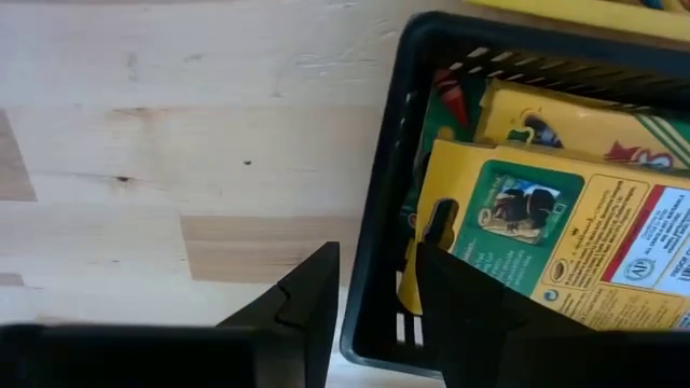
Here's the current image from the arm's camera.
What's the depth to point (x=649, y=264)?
Estimated at 119 millimeters.
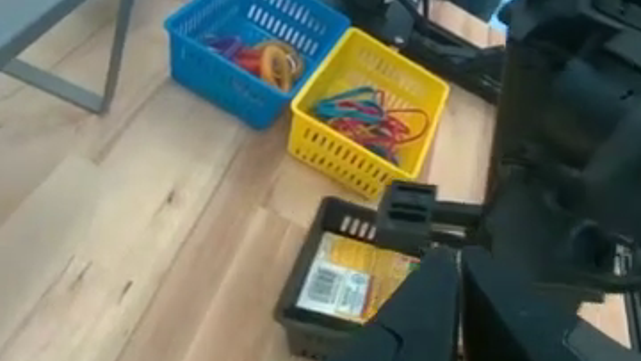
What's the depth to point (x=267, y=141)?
Estimated at 501 millimeters.
